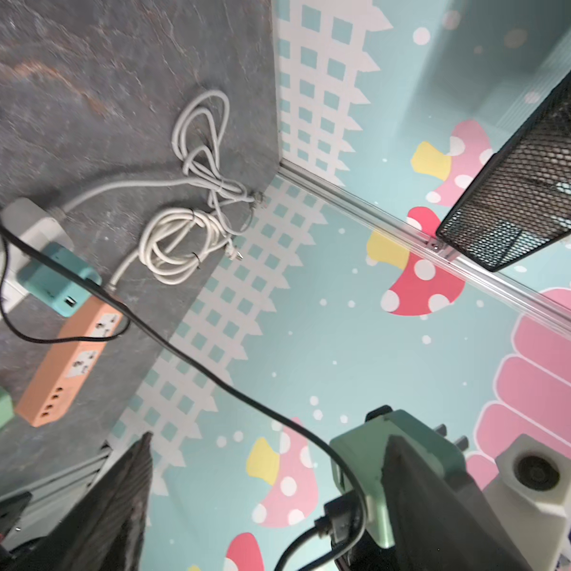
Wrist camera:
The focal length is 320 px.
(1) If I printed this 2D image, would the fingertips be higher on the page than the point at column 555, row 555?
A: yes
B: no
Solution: A
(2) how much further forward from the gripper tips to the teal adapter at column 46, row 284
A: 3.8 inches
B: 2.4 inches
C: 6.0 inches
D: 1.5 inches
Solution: C
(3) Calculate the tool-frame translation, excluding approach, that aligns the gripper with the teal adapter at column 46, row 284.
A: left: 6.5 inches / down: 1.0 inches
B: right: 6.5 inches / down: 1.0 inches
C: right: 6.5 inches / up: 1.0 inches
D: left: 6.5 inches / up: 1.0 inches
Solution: A
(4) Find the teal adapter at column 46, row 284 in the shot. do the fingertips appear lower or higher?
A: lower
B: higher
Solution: A
